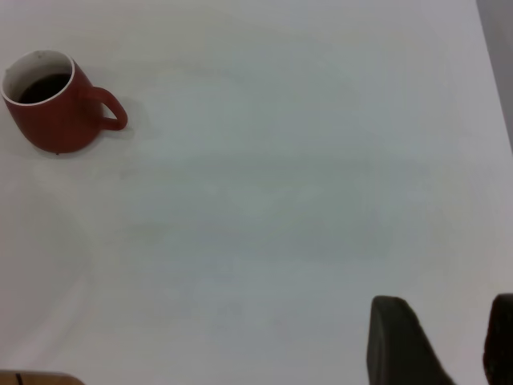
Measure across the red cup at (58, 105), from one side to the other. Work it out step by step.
True span ≈ 9.5 cm
Edge pixels: (26, 137), (87, 77)
Apparent span = sqrt((87 - 26)^2 + (137 - 77)^2) = 86 px
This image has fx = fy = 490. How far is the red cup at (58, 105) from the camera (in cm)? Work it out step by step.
Depth = focal length * true span / apparent span = 490 * 9.5 / 86 = 54.1 cm
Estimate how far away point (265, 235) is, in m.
0.512
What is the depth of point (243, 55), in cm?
63.5
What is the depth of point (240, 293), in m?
0.482
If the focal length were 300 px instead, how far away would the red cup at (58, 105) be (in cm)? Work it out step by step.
Depth = focal length * true span / apparent span = 300 * 9.5 / 86 = 33.1 cm
